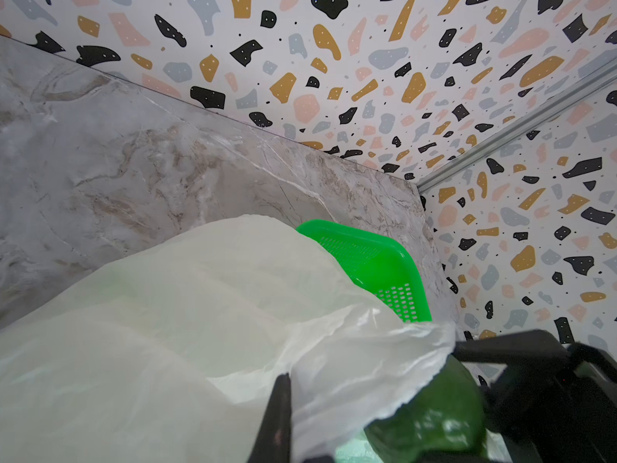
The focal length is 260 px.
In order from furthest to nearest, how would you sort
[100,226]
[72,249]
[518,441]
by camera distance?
[100,226]
[72,249]
[518,441]

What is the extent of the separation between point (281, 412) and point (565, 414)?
15.5cm

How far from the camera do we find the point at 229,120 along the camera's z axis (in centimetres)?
45.3

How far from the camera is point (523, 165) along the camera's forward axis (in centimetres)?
67.6

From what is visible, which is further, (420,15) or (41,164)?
(420,15)

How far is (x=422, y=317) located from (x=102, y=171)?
485mm

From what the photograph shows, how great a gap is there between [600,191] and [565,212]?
0.062 meters

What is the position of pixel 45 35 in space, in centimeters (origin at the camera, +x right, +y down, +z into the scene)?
(-32.7, -22.8, 31.7)

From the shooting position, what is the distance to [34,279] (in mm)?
230

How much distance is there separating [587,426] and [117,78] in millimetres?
539

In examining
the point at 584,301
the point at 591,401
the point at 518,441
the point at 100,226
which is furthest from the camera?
the point at 584,301

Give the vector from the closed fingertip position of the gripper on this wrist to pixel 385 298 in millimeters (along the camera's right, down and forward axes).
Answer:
(144, 59, 384)

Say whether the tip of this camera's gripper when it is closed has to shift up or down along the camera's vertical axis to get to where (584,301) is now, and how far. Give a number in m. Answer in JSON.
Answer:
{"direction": "down", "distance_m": 0.084}

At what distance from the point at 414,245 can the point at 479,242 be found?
0.203m

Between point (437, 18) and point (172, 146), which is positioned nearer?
point (172, 146)

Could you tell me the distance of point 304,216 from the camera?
47.8 cm

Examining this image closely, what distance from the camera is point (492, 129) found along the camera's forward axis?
678mm

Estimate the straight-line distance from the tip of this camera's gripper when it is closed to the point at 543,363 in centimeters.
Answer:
14.4

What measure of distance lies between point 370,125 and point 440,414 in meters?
0.554

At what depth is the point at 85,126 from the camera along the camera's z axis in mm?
307

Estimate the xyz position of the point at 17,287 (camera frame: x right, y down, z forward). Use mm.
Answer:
(-267, 47, 221)

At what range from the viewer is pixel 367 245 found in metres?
0.432

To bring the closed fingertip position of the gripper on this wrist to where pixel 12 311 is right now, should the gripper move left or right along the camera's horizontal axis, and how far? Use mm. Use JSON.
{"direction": "left", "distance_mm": 259}

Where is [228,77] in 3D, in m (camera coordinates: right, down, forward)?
(-0.130, -0.229, 0.420)

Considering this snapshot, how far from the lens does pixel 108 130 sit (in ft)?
1.060

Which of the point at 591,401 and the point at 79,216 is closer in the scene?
the point at 591,401

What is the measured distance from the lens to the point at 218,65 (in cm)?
40.0
